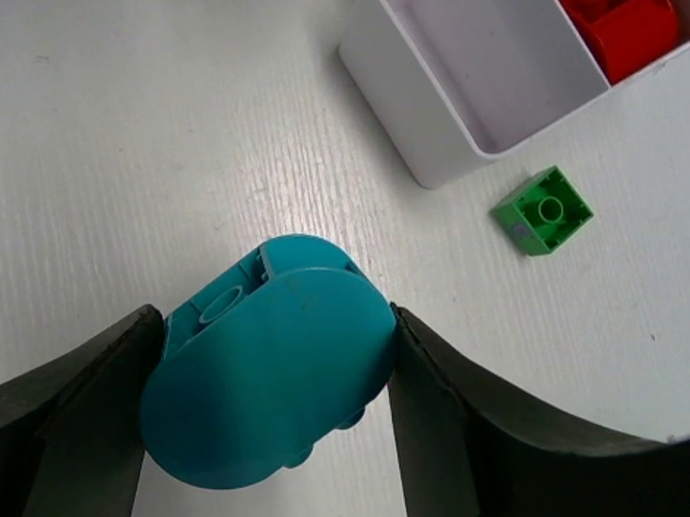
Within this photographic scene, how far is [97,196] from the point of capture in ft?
0.867

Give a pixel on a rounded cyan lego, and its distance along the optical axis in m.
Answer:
[271, 358], 0.123 m

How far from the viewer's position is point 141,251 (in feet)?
0.875

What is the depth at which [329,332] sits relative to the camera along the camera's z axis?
0.126 meters

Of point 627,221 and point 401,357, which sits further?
point 627,221

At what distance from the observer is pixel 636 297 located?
320 millimetres

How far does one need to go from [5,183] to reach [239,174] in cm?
11.0

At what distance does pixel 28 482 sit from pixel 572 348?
0.942 ft

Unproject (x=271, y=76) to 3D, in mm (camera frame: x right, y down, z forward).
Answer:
(-37, -92, 287)

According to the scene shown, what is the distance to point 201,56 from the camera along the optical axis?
28.0cm

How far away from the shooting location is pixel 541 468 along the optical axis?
6.0 cm

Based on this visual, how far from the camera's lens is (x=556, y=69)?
23.5 centimetres

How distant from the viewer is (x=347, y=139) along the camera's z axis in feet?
0.959

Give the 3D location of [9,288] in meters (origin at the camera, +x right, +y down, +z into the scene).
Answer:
(-0.156, 0.014, 0.253)

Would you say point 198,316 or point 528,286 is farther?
point 528,286

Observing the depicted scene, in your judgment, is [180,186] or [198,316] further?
[180,186]

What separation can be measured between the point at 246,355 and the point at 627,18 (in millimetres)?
194

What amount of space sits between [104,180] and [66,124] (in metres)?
0.032

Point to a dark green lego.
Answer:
(546, 211)
